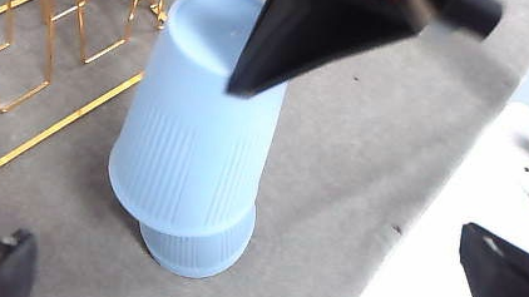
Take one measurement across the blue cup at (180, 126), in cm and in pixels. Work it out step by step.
True size: about 7.5 cm
Endpoints: (128, 114), (269, 147)
Apparent size = sqrt((269 - 128)^2 + (147 - 114)^2) = 145 px
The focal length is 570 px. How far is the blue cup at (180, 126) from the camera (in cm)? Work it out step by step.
Depth = focal length * true size / apparent size = 570 * 7.5 / 145 = 29.5 cm
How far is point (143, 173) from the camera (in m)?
0.298
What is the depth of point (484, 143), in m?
0.569
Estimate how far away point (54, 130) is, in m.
0.452
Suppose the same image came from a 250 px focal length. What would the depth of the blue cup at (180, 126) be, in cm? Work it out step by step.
Depth = focal length * true size / apparent size = 250 * 7.5 / 145 = 12.9 cm
